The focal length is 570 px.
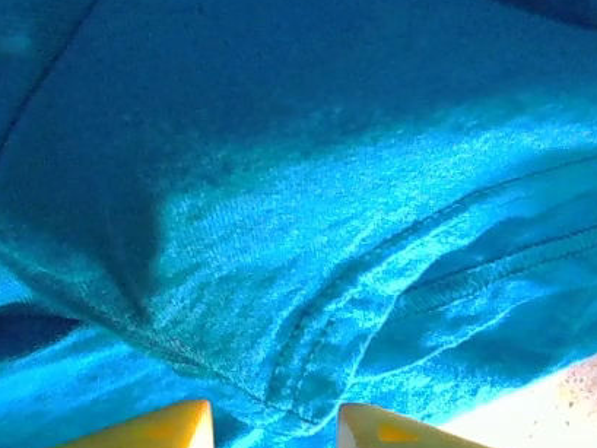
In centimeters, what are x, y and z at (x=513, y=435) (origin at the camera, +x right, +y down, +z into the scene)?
(7.9, 7.8, 21.4)

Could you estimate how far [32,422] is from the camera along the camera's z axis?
0.108m

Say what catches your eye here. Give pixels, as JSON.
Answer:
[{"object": "t-shirt", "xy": [280, 165]}]

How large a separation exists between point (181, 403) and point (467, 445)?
0.042 m

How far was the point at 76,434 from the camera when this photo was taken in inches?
4.45

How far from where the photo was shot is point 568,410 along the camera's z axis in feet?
0.740

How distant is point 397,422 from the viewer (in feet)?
0.266

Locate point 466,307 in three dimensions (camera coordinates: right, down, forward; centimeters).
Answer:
(4.1, 2.1, 14.3)

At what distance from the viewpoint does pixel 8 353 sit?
93 mm

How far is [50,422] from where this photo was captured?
110 mm

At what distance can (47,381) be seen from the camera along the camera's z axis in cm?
10.3

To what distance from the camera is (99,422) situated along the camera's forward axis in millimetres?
115
